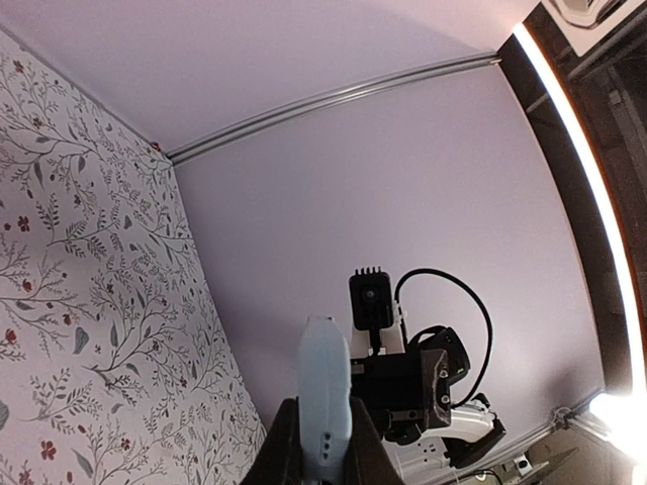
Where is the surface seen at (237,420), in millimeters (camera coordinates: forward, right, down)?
(567, -155, 340)

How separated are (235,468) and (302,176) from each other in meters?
0.62

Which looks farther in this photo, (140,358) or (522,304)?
(522,304)

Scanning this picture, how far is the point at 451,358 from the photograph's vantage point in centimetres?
33.8

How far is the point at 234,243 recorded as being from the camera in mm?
774

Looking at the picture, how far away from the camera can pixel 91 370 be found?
270mm

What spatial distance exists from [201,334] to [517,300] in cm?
74.0

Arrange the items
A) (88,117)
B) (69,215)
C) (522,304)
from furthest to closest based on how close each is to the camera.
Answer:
(522,304), (88,117), (69,215)

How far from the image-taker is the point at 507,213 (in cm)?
79.4

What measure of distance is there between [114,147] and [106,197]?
0.380 feet

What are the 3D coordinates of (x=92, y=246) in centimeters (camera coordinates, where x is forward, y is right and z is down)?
(34.8, -27.0, 1.0)

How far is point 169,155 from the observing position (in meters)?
0.77

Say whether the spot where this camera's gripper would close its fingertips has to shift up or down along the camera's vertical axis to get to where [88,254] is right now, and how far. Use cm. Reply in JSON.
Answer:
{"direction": "up", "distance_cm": 3.3}

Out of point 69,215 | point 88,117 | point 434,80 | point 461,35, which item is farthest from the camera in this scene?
point 434,80

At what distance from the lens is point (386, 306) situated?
0.29m

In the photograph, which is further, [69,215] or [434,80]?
[434,80]

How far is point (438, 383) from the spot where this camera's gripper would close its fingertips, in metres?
0.18

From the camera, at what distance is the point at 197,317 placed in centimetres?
60.0

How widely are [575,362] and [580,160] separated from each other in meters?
1.53

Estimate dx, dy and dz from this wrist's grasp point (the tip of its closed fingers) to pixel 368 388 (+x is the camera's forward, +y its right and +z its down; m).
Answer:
(0.182, 0.041, 0.078)

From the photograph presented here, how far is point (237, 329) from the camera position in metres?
0.75

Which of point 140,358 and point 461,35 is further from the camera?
point 461,35

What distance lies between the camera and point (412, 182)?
799 mm

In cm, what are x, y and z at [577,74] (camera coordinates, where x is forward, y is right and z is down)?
(163.8, 167.8, -106.6)

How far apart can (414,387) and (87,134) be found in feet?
1.67

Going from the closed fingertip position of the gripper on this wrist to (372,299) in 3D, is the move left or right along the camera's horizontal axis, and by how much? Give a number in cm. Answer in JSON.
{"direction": "right", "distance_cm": 4.4}

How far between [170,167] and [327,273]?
1.428 feet
